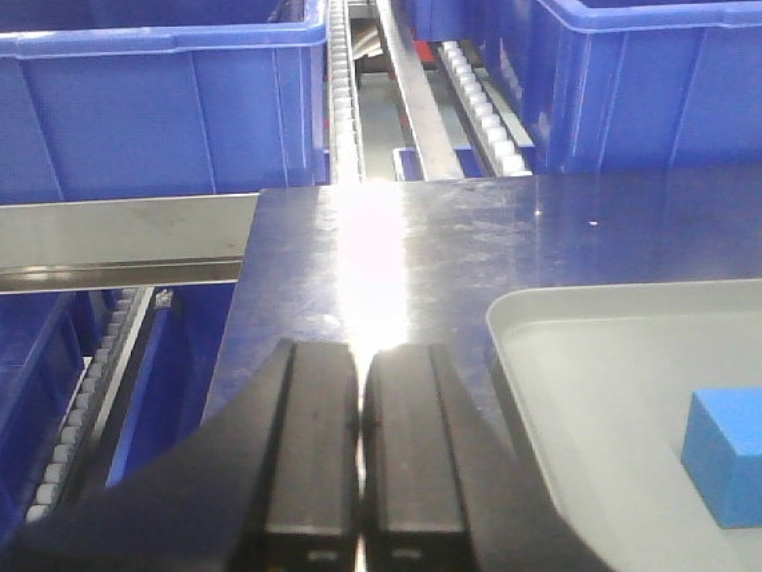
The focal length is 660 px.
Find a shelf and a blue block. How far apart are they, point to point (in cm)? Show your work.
Shelf: at (91, 235), depth ≈ 61.6 cm
Blue block: at (741, 455), depth ≈ 20.6 cm
Gap in the image plane ≈ 36.6 cm
Depth gap = 61.6 − 20.6 = 41.0 cm
Total distance = √(gap in the image plane² + depth gap²) = √(36.6² + 41.0²) = 55.0 cm
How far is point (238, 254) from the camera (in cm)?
63.2
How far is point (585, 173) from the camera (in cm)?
58.7
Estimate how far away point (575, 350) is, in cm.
35.1
